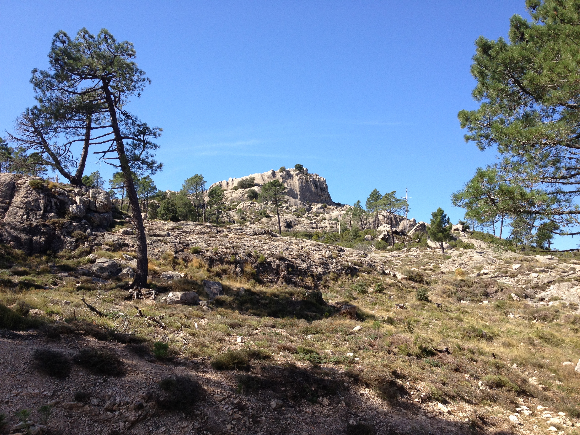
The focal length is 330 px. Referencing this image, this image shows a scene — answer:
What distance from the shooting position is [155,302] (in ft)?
39.6

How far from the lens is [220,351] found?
27.5ft

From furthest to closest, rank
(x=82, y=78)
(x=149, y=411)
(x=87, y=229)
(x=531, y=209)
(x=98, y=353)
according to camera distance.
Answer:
(x=87, y=229)
(x=82, y=78)
(x=531, y=209)
(x=98, y=353)
(x=149, y=411)

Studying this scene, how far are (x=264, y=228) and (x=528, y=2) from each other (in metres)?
21.7

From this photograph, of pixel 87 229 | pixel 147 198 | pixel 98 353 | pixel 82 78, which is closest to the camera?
pixel 98 353

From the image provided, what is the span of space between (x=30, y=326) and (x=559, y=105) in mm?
14477

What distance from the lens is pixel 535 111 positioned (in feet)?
32.6

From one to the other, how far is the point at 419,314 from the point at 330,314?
4310mm

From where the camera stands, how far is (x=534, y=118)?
987cm

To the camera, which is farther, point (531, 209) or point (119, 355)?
point (531, 209)

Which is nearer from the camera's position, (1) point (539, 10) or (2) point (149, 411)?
(2) point (149, 411)

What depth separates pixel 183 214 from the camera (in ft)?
142

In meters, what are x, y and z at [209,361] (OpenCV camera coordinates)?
(-1.88, 3.40, 7.73)

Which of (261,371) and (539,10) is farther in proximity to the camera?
(539,10)

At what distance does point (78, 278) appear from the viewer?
42.6 feet

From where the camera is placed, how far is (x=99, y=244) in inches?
657

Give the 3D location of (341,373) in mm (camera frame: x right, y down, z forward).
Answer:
(1267, 3793, 8016)

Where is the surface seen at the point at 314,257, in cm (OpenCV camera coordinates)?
(162, 266, 2177)

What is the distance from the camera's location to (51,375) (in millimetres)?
5719

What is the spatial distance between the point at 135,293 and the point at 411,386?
32.7ft

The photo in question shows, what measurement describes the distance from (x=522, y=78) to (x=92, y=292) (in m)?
15.6

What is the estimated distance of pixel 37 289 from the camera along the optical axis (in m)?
11.1

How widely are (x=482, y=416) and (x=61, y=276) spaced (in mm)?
14574
